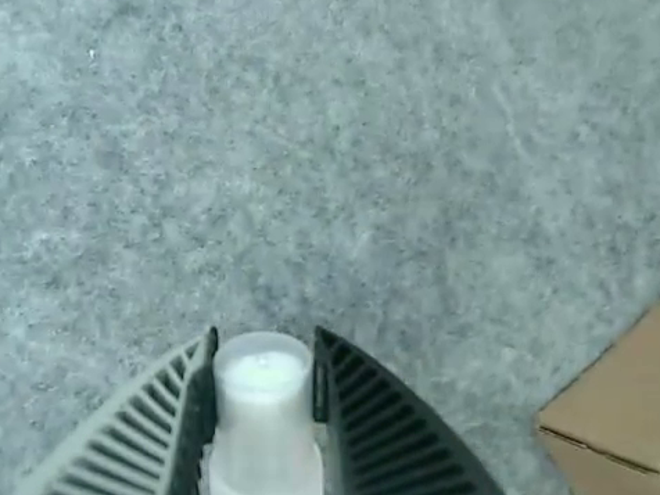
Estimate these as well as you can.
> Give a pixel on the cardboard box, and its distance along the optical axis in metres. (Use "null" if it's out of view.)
(650, 431), 0.203 m
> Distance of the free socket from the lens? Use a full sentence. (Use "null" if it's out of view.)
null
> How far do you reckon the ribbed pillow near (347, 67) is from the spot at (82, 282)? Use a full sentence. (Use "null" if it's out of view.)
null
